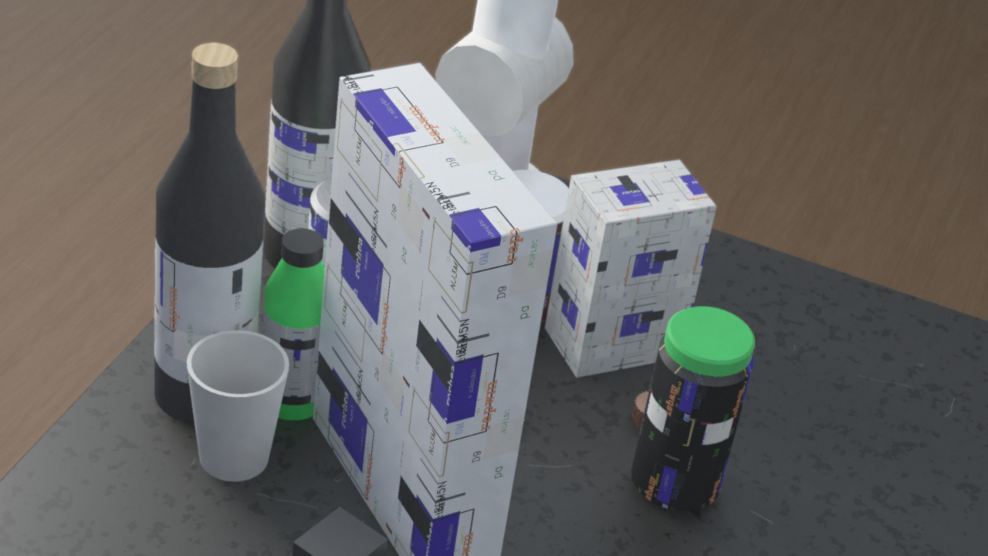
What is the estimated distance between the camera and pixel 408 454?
4.199ft

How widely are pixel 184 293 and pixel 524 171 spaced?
0.33 metres

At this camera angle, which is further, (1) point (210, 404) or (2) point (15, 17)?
(2) point (15, 17)

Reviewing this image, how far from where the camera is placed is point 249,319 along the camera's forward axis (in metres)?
1.38

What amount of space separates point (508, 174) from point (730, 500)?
0.37 meters

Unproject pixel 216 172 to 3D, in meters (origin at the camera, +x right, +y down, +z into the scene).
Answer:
(-0.189, -0.072, 1.293)

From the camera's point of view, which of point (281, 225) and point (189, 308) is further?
point (281, 225)

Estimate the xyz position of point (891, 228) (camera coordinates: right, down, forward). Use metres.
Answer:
(0.594, -0.074, 2.828)

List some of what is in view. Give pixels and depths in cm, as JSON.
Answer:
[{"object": "cup", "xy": [236, 418], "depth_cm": 132.5}]

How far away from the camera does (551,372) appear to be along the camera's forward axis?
59.48 inches

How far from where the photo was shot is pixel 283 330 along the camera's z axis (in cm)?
138.0

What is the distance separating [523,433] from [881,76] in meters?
1.89

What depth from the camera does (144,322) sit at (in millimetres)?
2462

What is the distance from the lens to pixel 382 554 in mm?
1310

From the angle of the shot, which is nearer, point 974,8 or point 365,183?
point 365,183

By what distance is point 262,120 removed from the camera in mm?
2856

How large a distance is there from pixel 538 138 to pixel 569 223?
56.70 inches

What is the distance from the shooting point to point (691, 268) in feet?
4.86
